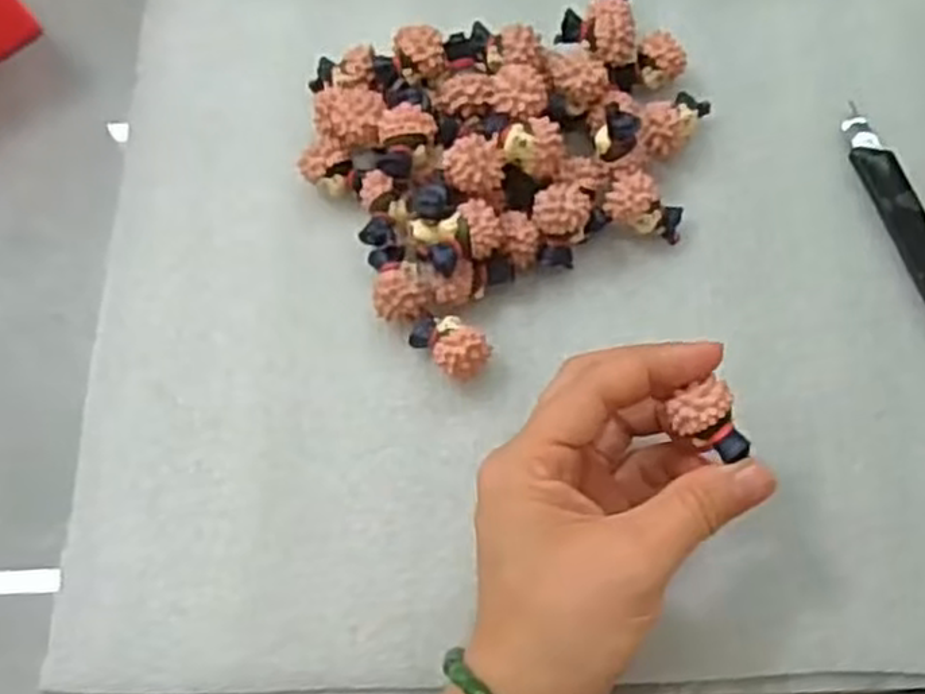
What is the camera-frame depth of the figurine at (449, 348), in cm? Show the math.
Edge pixels: (419, 322), (482, 371)
True size across the line of sight ~ 2.8 cm
Size in the image = sqrt((482 - 419)**2 + (371 - 322)**2) = 80 px
Focal length ~ 980 px
Distance from the camera = focal length * true size / size in the image = 980 * 2.8 / 80 = 34.3 cm
